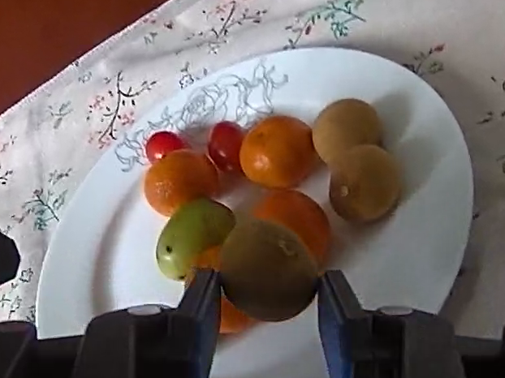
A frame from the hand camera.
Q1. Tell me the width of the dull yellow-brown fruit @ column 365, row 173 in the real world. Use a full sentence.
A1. For the dull yellow-brown fruit @ column 365, row 173, the width is 26 millimetres.

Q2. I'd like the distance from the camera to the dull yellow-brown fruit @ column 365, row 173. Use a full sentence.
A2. From the lens, the dull yellow-brown fruit @ column 365, row 173 is about 219 millimetres away.

